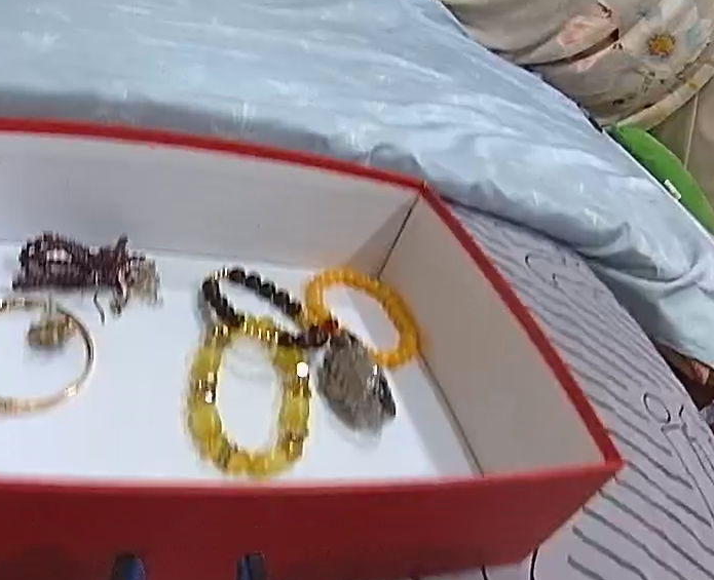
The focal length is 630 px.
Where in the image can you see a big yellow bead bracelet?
(249, 408)

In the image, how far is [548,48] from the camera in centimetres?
124.6

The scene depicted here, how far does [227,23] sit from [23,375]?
504 millimetres

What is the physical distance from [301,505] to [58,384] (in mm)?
118

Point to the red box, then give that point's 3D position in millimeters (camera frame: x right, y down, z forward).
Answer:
(240, 530), at (-27, 58, 144)

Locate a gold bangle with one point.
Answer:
(24, 369)

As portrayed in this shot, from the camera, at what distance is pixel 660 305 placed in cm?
60.8

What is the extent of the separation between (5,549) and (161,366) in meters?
0.123

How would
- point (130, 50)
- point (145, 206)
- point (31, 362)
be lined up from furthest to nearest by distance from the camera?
point (130, 50) > point (145, 206) > point (31, 362)

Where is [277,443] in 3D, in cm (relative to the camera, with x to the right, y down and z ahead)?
(-2.9, 5.7, 23.0)

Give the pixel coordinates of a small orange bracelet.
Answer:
[366,313]

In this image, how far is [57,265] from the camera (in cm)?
24.4

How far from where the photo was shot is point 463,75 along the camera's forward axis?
88.9 cm

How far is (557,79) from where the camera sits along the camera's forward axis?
4.202 feet

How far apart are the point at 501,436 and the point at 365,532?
11.5 centimetres

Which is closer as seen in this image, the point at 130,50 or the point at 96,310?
the point at 96,310

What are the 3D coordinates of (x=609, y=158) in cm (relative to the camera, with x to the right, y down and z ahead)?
(41.0, -21.8, 94.2)

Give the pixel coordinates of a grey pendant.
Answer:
(358, 388)

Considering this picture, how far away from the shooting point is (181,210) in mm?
289

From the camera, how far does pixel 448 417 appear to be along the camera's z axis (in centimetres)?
29.1

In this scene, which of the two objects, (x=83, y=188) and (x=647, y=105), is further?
(x=647, y=105)

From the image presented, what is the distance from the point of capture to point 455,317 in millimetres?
303

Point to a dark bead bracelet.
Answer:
[257,305]
